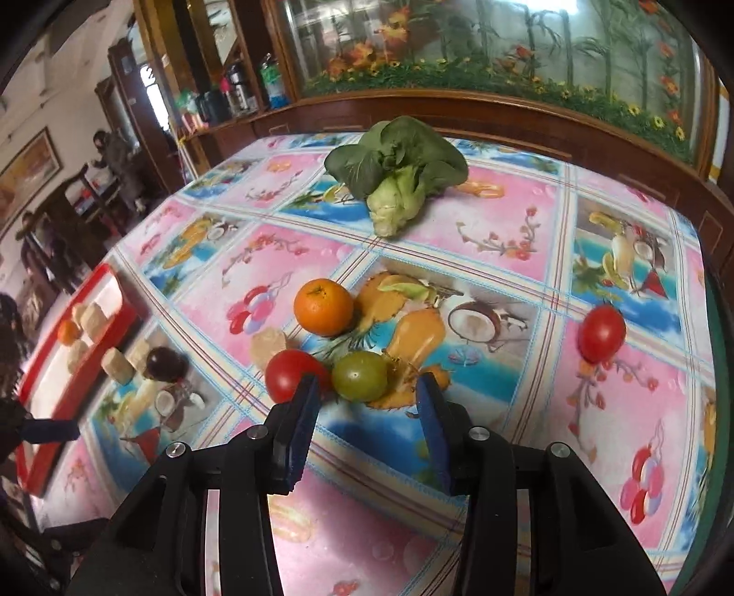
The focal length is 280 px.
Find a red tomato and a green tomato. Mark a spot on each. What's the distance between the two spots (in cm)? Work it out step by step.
Red tomato: at (289, 374), depth: about 12.5 cm
Green tomato: at (360, 376), depth: about 12.5 cm
Difference across the image: about 3.3 cm
Depth difference = 12.5 - 12.5 = 0.0 cm
Straight-line distance = sqrt(difference across the image^2 + depth difference^2) = sqrt(3.3^2 + 0.0^2) = 3.3 cm
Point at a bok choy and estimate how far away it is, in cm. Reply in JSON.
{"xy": [399, 174], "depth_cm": 20.4}
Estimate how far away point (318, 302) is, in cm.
15.2
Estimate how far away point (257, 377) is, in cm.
15.6
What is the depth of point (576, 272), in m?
0.165
